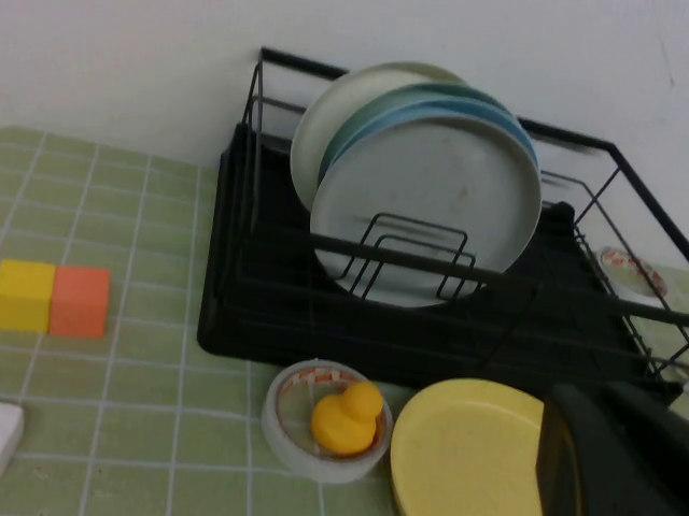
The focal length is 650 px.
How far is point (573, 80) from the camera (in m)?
0.700
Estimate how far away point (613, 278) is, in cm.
78.8
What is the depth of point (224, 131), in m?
0.694
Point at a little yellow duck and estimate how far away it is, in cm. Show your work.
Location: (342, 418)
Edges: (314, 437), (382, 406)
Size in the image = sqrt((382 - 314)^2 + (437 - 406)^2) = 75 px
Physical size ≈ 5.4 cm
Depth = focal length * physical size / size in the image = 650 * 5.4 / 75 = 46.8 cm
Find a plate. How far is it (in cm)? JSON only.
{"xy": [465, 434], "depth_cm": 52.1}
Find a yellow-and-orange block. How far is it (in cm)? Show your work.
Location: (60, 300)
Edges: (49, 332), (56, 267)
Size in the image = sqrt((56 - 49)^2 + (332 - 267)^2) = 65 px
Physical size ≈ 4.7 cm
Depth = focal length * physical size / size in the image = 650 * 4.7 / 65 = 47.0 cm
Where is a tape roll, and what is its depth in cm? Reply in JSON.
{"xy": [312, 464], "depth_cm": 44.1}
